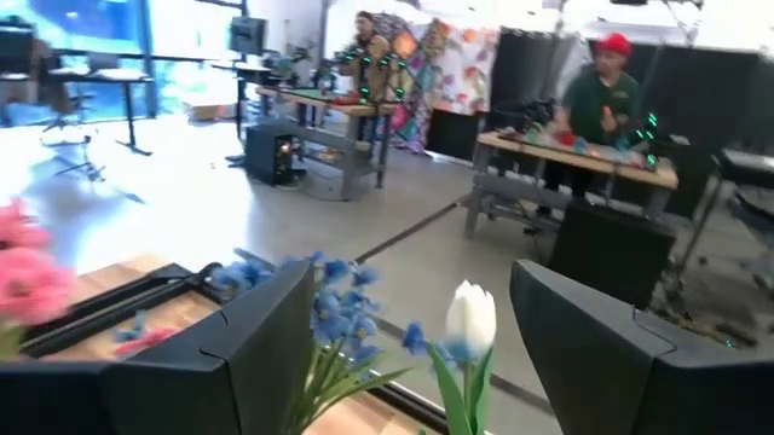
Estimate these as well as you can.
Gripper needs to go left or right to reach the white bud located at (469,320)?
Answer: right
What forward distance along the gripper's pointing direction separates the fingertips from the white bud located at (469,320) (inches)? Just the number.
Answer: 5.0
